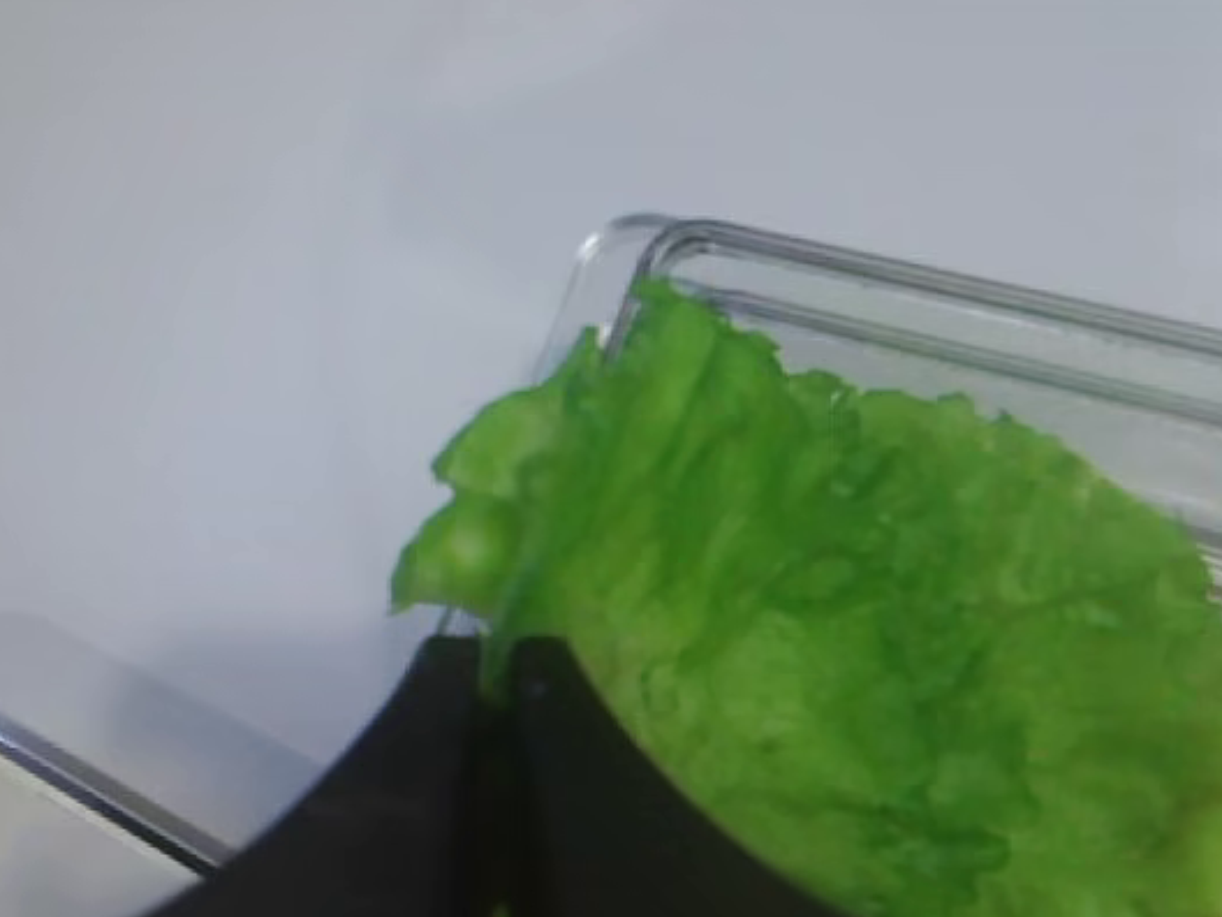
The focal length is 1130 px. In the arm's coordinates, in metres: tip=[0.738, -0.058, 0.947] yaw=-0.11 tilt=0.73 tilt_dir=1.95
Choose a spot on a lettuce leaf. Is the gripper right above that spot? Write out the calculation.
Lettuce leaf: pixel (926, 663)
Spot straight below the gripper: (702, 750)
Gap right in the picture ≈ 0.043 m
Gap up in the picture ≈ 0.012 m
Picture right, in the arm's axes = (cos(yaw), sin(yaw)) = (cos(-0.11), sin(-0.11)) = (0.994, -0.110)
Picture up, in the arm's axes = (-sin(yaw), cos(yaw)) = (0.110, 0.994)
Move = gap right * picture right + gap up * picture up = 0.043 * (0.994, -0.110) + 0.012 * (0.110, 0.994) = (0.044, 0.007) m
Goal = tip + move = (0.738, -0.058) + (0.044, 0.007) = (0.782, -0.051) m
Distance to move = sqrt(0.044^2 + 0.007^2) = 0.045 m
Lined up (within 0.02 m)? 0.045 >= 0.02, so no
